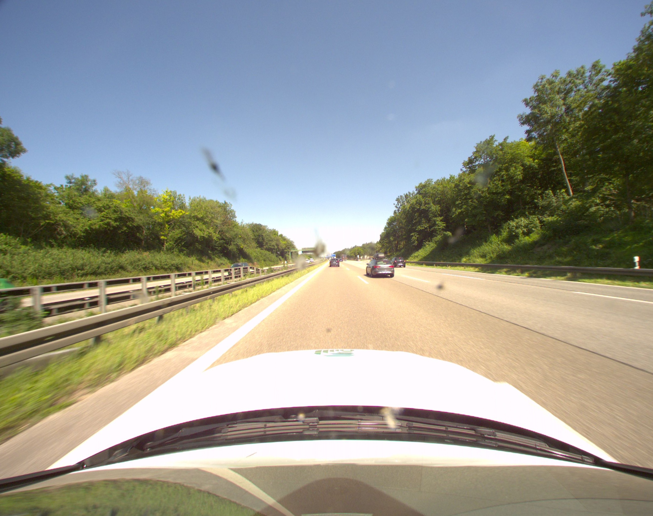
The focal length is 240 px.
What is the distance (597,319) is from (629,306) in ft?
8.08

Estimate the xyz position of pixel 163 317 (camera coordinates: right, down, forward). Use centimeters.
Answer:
(-346, 124, 505)

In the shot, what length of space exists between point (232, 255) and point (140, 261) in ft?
123

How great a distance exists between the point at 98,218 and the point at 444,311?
39.9m

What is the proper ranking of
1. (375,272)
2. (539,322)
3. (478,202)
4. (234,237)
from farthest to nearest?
(234,237) > (478,202) > (375,272) > (539,322)

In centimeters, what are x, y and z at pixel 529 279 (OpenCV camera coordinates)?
(1166, 135, 1435)

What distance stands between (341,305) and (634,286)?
13.3 metres

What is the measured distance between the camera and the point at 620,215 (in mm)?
18937

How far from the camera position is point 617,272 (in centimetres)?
1208

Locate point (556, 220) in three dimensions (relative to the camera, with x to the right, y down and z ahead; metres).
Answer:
(21.07, -3.37, 22.80)

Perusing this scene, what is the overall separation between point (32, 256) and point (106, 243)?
1104 cm

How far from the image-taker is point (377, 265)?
56.3 feet

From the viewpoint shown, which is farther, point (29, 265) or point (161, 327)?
point (29, 265)

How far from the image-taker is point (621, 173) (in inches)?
707

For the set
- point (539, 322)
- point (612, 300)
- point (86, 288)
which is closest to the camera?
point (539, 322)

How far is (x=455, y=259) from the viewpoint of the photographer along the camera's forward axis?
3409 centimetres

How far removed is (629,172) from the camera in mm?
17602

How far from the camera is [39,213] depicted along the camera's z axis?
25308mm

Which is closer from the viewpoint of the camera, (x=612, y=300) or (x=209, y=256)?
(x=612, y=300)

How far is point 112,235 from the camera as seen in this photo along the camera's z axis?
113 feet

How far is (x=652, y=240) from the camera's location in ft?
49.1

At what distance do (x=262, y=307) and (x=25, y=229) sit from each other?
34666 millimetres

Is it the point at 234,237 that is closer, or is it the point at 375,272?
the point at 375,272
